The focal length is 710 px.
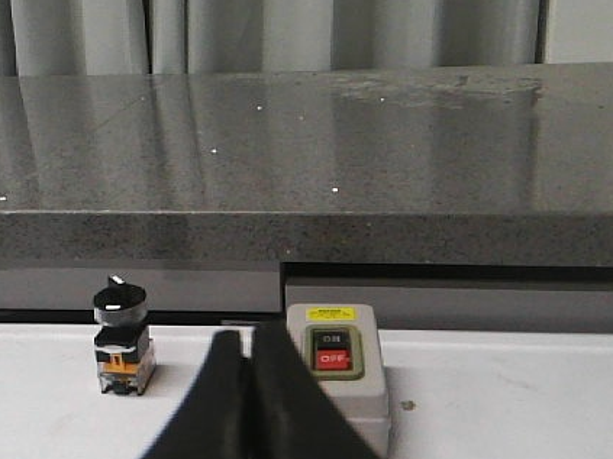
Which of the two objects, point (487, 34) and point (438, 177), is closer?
point (438, 177)

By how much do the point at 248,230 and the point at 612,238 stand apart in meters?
0.24

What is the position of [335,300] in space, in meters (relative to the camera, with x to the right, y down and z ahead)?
(0.022, 0.054, 0.552)

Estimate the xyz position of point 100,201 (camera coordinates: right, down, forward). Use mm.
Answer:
(-157, -21, 532)

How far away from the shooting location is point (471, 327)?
0.55m

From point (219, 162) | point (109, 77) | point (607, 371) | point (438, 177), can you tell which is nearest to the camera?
point (607, 371)

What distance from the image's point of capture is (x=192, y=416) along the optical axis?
85mm

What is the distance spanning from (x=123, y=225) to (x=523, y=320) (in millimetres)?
302

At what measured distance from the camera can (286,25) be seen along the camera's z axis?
42.60 inches

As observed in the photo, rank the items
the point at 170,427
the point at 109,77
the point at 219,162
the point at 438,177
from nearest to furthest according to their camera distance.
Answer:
1. the point at 170,427
2. the point at 438,177
3. the point at 219,162
4. the point at 109,77

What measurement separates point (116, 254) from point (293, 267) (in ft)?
0.44

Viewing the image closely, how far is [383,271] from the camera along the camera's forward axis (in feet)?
1.79

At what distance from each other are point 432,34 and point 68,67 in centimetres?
57.0

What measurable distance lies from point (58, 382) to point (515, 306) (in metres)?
0.33

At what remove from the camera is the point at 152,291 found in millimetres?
551

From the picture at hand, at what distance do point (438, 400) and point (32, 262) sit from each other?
1.030 feet

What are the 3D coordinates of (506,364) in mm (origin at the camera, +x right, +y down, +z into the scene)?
(134, 90, 505)

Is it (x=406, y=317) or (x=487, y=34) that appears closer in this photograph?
(x=406, y=317)

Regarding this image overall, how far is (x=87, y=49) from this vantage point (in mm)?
1077

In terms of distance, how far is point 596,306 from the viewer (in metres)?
0.54

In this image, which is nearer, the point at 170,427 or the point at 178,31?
the point at 170,427

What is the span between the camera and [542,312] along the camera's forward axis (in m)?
0.55

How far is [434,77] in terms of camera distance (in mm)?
996
